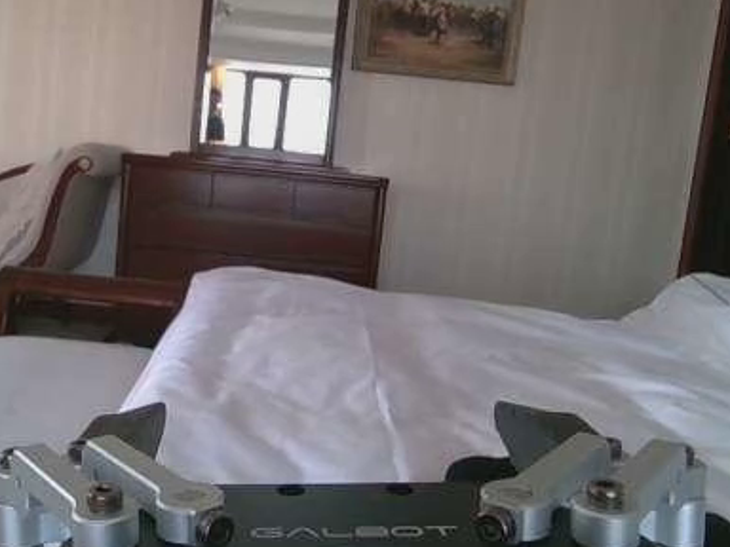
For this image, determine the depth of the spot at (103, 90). 3.54 m.
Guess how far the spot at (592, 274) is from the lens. 3.90 m.
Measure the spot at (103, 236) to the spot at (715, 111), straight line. 2.98 m.
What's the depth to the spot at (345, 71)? 3.64 m.
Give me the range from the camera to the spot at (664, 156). 3.85 m.
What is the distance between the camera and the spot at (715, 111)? 3.70 m.
